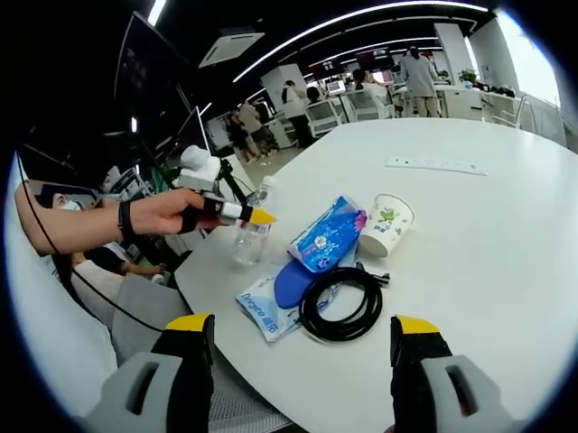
Query: If the paper cup were pushed straight toward the bottle at (251,238), which way would it move from the camera's view, left or right? Return JSON.
Result: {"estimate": "left"}
Query: If the paper cup and the bottle at (251,238) were packed into a tray keeping their left-to-right order from the photo, which end would the paper cup go in, left or right? Return JSON.
Result: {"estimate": "right"}
